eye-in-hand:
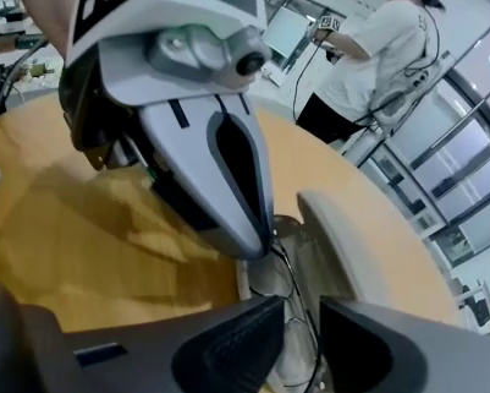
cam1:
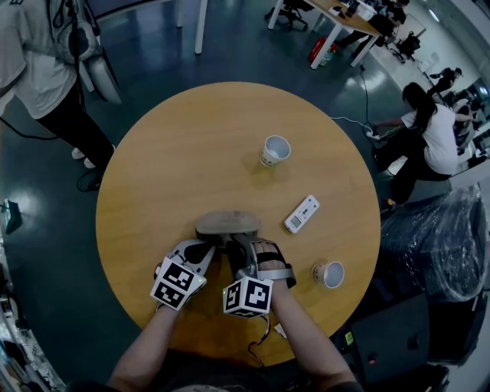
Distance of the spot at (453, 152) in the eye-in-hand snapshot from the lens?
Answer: I'd say 2.01 metres.
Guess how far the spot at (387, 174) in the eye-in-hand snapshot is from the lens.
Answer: About 3.14 metres from the camera.
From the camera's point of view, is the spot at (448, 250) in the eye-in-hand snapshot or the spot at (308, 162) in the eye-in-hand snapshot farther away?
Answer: Looks like the spot at (448, 250) in the eye-in-hand snapshot.
